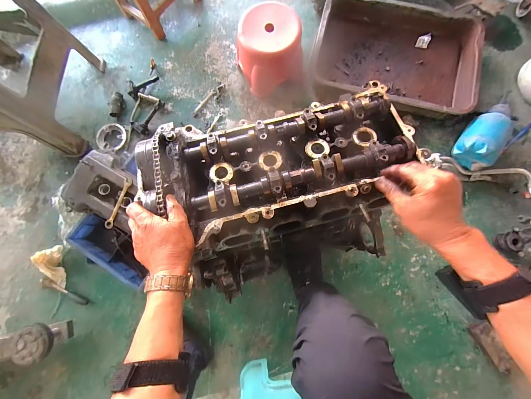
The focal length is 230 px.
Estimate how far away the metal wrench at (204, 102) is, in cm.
98.6
